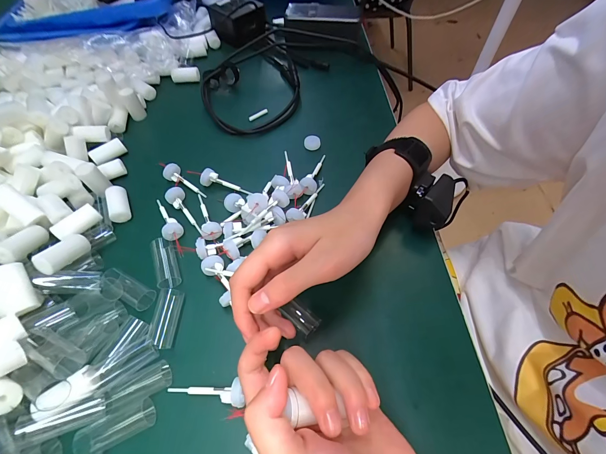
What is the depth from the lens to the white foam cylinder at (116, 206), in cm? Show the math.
Edges: (113, 185), (121, 223)
Real size across the view ~ 4.4 cm
Size in the image = sqrt((121 - 113)**2 + (223 - 185)**2) = 39 px
Focal length ~ 290 px
Distance = focal length * real size / size in the image = 290 * 4.4 / 39 = 32.7 cm
